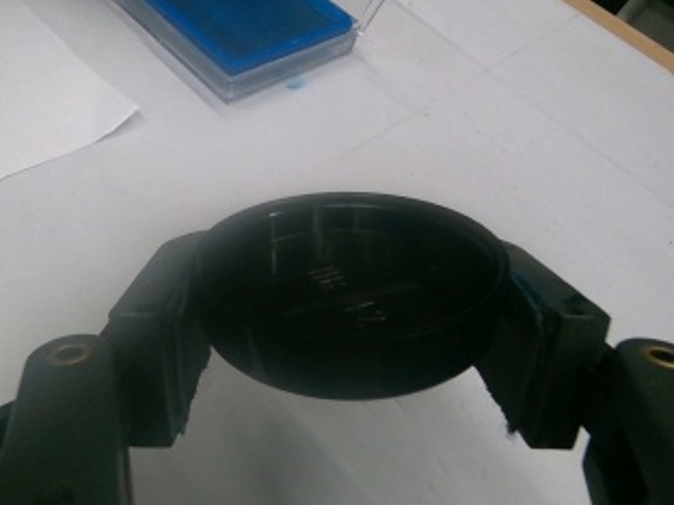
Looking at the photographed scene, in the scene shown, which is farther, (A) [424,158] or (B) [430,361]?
(A) [424,158]

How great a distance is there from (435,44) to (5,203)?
9.50 inches

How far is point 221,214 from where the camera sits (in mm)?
168

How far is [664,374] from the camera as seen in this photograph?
0.213 ft

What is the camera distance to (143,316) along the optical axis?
6.7cm

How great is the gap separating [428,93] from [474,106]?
26 millimetres

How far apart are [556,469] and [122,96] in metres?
0.208

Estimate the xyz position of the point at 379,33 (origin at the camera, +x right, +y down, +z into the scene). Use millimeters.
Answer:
(24, -126, 272)

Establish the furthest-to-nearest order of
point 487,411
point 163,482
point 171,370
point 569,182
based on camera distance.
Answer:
point 569,182 > point 487,411 > point 163,482 > point 171,370

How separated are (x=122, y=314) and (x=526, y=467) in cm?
13.6

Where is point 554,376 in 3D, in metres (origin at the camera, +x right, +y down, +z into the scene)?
(0.033, 0.019, 0.075)

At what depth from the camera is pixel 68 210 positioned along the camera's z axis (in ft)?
0.492

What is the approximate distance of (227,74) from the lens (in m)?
0.192

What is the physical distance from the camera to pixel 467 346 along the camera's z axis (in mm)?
82

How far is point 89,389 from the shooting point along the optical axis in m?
0.058

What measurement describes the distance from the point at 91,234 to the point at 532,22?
328 millimetres

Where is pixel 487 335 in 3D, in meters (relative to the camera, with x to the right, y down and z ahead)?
(0.026, 0.015, 0.086)

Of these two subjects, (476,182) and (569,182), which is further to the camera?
(569,182)

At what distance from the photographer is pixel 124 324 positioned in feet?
0.219

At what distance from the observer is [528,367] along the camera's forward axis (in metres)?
0.078

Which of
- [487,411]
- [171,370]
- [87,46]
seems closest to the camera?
[171,370]

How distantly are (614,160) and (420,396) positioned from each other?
19.5cm

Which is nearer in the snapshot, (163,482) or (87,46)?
(163,482)
